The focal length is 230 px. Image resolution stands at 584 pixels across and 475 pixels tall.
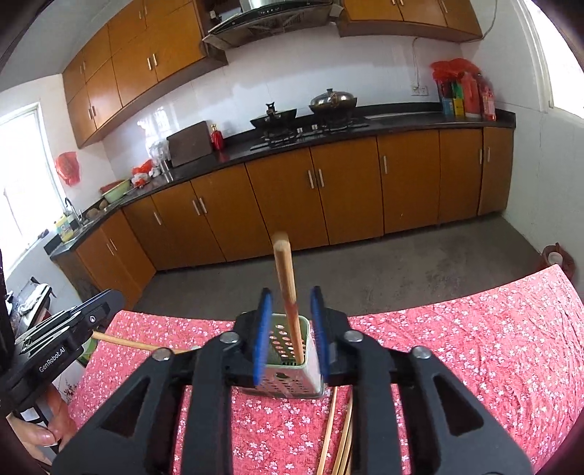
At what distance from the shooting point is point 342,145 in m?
1.140

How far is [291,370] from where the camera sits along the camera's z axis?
0.190m

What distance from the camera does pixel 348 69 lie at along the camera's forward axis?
1.313 metres

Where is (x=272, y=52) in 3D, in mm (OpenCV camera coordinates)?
(-146, -1397, 1274)

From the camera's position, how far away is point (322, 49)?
1240mm

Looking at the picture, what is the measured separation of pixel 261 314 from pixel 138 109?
225.4 centimetres

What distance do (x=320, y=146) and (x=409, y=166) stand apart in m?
0.546

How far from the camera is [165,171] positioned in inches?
68.74

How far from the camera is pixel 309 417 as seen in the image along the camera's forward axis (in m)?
0.239

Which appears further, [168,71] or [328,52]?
[328,52]

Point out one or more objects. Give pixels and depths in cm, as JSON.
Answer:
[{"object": "red floral tablecloth", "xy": [456, 347], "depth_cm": 25.3}, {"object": "wooden chopstick", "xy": [286, 277], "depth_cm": 11.7}, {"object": "pale green perforated utensil holder", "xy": [292, 380], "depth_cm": 21.8}]

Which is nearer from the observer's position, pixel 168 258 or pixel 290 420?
pixel 290 420

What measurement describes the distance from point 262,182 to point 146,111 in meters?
1.469

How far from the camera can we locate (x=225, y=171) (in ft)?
4.132

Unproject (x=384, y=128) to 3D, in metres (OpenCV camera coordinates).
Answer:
(0.507, -0.596, 1.056)

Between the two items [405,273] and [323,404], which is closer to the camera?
[323,404]

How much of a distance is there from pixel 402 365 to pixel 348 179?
127.5cm

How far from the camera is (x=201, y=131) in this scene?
1597 mm
